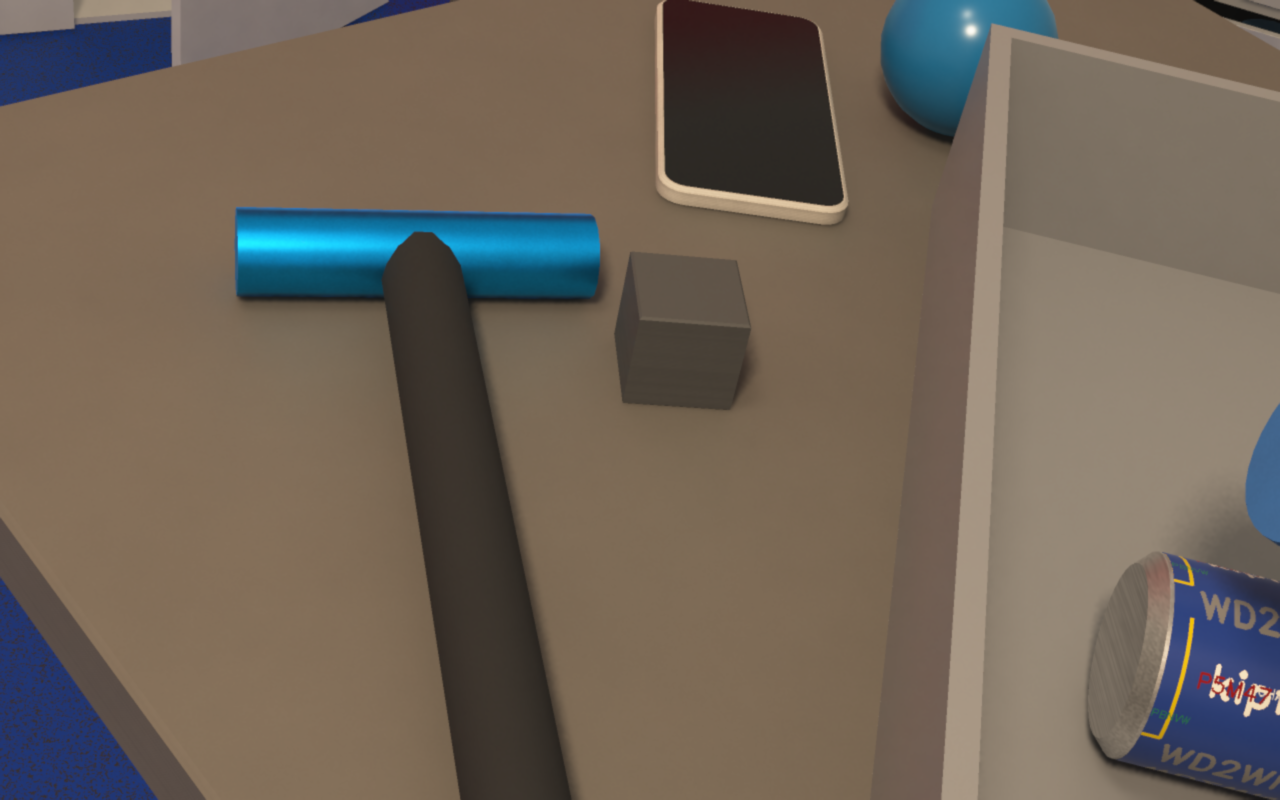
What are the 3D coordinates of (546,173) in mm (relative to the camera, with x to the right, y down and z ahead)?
(-33, -79, 619)

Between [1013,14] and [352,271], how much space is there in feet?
0.875

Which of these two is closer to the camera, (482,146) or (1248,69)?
(482,146)

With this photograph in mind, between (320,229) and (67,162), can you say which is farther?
(67,162)

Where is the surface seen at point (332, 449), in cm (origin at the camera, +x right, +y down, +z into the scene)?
(-8.6, 1.4, 49.5)

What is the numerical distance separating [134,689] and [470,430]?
10.9cm

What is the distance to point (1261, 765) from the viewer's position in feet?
1.381

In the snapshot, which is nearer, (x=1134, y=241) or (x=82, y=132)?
(x=82, y=132)

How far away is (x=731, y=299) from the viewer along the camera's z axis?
1.716 feet

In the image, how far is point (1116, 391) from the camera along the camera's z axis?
0.571m

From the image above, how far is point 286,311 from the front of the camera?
537 mm

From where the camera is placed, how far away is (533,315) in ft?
1.824

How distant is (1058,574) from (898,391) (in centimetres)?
8.6

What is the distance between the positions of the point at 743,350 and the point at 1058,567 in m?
0.110

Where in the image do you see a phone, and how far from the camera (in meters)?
(745, 114), 0.656 meters

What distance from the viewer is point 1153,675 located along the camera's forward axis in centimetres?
41.7

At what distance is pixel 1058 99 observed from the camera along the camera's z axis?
60.1 centimetres

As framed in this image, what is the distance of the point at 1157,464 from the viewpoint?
546 mm
